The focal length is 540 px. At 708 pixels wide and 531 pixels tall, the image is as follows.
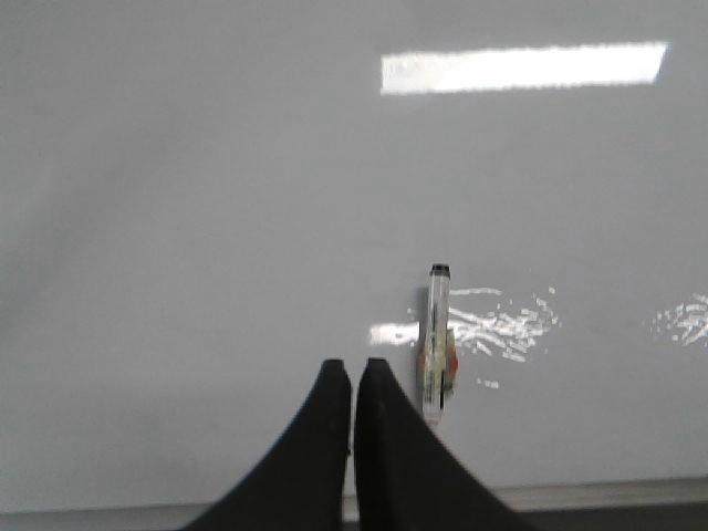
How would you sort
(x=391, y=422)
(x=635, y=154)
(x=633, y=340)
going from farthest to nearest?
(x=635, y=154), (x=633, y=340), (x=391, y=422)

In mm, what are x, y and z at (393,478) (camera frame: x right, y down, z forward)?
(5, 31, 72)

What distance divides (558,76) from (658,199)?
133 mm

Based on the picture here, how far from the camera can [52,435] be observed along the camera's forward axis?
1.316ft

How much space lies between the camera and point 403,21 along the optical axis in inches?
19.10

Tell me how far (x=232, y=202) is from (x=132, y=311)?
0.11 m

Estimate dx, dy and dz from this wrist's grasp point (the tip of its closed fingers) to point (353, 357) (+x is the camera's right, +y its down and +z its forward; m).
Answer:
(-0.001, 0.055, 0.304)

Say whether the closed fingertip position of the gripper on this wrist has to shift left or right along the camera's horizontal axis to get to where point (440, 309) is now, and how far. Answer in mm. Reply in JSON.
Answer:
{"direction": "right", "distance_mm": 65}

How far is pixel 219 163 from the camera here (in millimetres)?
453

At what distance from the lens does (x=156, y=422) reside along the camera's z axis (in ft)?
1.33

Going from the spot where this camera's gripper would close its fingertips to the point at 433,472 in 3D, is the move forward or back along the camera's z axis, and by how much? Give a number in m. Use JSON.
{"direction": "back", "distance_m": 0.042}

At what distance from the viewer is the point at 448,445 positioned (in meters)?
0.41

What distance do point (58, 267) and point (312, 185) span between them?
0.684ft

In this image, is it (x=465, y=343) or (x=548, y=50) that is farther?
(x=548, y=50)

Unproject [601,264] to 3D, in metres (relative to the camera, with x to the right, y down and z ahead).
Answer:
(0.198, 0.017, 0.441)

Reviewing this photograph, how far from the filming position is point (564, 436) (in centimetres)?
41.3

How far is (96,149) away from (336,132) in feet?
0.65

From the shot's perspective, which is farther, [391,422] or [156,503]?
[156,503]

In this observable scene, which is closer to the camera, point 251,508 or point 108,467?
point 251,508

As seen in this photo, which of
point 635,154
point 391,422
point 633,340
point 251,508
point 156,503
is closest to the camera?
point 251,508

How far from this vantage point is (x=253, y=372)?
0.41 m

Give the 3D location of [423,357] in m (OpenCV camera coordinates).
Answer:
(0.052, 0.086, 0.412)

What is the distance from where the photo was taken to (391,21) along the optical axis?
48.5 cm

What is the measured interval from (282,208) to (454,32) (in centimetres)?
21.8

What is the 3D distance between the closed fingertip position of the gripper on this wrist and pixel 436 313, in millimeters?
299

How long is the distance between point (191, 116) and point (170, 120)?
0.02 meters

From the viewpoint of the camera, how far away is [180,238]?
17.23 inches
